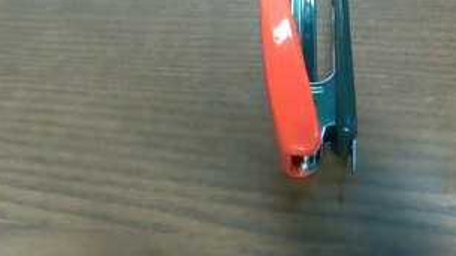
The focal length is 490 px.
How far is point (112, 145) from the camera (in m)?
0.21
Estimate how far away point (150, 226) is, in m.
0.19
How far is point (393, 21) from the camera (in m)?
0.23
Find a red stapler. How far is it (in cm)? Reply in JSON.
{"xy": [310, 101], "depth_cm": 18.2}
